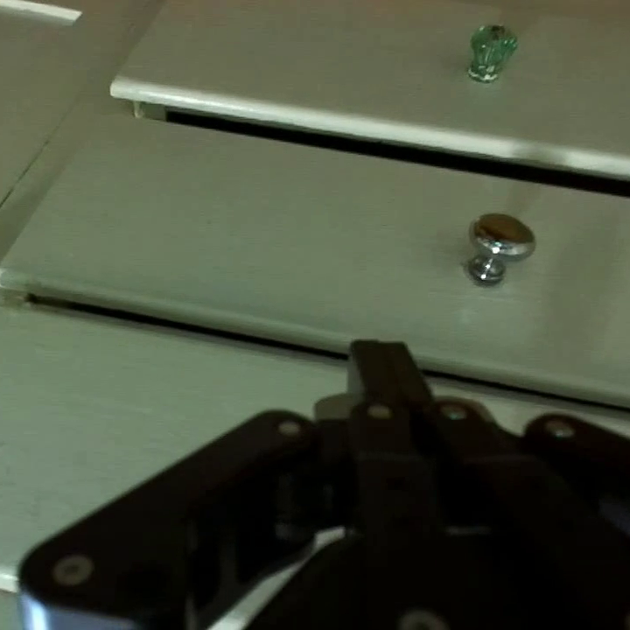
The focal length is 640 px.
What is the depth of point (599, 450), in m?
0.113
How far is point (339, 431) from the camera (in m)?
0.129
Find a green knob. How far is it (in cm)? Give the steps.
Pixel: (491, 52)
Edges: (469, 41), (505, 64)
Apparent size = √((505 - 469)² + (64 - 41)²) = 43 px
True size ≈ 2.7 cm
Depth = focal length × true size / apparent size = 640 × 2.7 / 43 = 40.2 cm
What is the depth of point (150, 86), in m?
0.382
